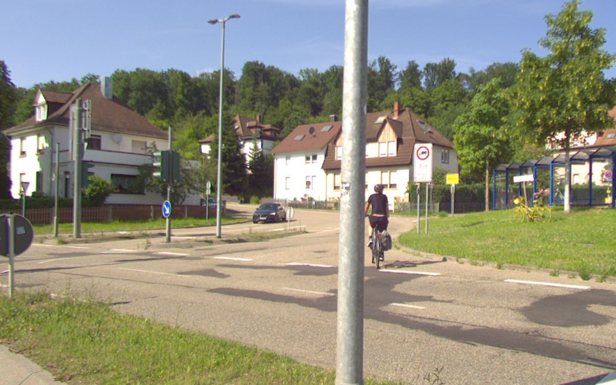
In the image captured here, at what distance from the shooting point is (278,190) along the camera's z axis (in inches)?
2557

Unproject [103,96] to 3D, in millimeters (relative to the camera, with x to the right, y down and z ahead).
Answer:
(-18348, -8422, 48987)

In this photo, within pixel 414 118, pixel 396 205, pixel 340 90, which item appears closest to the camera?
pixel 340 90

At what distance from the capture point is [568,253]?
433 inches

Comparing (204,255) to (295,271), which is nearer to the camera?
(295,271)

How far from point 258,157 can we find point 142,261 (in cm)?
6581

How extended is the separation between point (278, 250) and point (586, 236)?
358 inches

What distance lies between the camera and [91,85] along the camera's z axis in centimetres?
4952

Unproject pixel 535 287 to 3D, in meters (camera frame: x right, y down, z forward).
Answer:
(3.70, 1.49, 8.10)

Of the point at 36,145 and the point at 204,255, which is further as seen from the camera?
the point at 36,145

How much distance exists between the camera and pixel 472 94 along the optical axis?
1134 inches

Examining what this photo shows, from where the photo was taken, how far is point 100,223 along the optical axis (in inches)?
1399

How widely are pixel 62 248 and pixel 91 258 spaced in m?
6.15

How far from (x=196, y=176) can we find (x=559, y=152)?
2734 centimetres

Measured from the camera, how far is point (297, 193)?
62.7 metres

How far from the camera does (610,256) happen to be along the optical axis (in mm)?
9255

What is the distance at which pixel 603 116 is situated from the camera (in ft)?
60.8

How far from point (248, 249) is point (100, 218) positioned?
21.9m

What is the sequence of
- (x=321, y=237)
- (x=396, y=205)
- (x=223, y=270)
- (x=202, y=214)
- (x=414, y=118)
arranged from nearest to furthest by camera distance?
(x=223, y=270) → (x=321, y=237) → (x=202, y=214) → (x=396, y=205) → (x=414, y=118)

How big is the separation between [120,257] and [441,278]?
10.5m

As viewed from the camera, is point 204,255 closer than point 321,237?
Yes

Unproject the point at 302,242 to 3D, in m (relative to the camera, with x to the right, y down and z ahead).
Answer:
(-0.17, 1.87, 19.91)

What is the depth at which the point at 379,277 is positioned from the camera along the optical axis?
9776 millimetres
